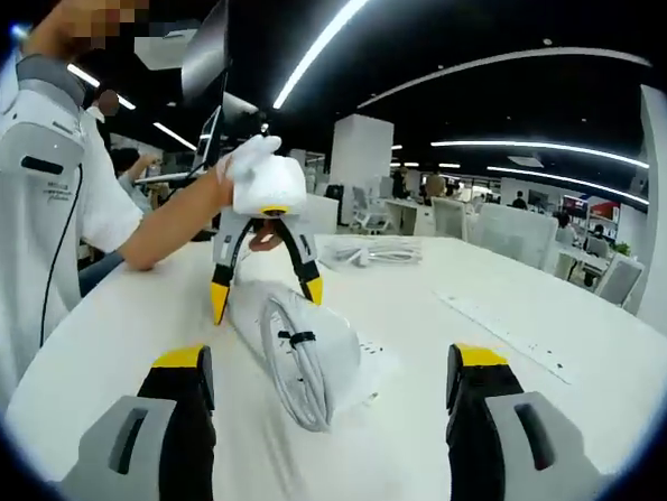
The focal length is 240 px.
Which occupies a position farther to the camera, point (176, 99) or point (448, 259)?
point (176, 99)

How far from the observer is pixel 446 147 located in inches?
179.59

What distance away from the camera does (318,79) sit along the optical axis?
3.11 metres

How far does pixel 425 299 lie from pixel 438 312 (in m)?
0.04

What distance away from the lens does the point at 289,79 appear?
9.449 feet

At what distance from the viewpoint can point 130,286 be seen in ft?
0.89

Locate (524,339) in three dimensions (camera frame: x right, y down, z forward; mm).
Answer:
(271, 126, 238)

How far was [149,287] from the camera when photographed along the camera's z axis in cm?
28.5

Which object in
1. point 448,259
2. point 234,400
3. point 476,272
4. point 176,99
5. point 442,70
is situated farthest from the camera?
point 176,99

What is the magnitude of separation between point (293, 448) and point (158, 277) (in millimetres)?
354

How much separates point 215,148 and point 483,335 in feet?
2.96

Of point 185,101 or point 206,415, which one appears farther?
point 185,101

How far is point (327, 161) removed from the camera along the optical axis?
16.684 ft

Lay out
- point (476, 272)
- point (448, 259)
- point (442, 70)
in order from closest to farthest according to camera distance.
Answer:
point (476, 272) < point (448, 259) < point (442, 70)

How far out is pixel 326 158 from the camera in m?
5.07

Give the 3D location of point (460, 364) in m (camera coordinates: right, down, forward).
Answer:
(0.054, 0.049, 0.082)

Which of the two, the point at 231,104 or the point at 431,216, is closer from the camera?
the point at 231,104

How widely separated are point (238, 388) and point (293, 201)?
178 mm

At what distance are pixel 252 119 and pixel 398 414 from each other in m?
2.07

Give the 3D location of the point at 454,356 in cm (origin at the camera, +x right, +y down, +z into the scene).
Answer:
(5.7, 5.0, 9.2)

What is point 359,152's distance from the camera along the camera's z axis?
13.274ft

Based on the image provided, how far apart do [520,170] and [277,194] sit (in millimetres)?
5479

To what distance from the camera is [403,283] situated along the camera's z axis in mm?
425
